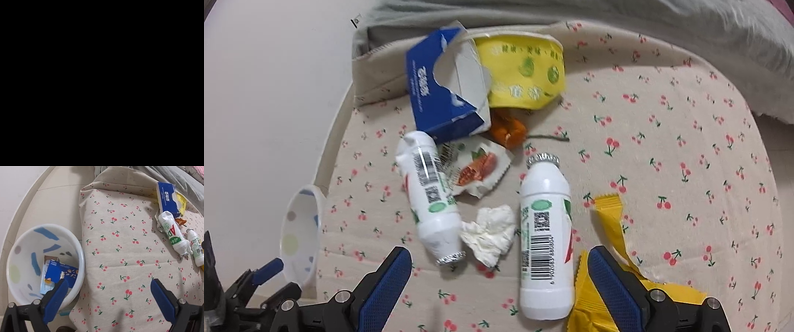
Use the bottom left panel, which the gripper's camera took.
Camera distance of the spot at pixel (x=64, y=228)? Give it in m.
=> 0.205 m
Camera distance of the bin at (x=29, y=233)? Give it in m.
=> 0.197 m
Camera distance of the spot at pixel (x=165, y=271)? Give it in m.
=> 0.184 m
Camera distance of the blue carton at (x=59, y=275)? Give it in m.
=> 0.256 m
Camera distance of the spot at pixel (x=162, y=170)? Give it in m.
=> 0.218 m
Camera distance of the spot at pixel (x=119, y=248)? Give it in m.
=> 0.194 m
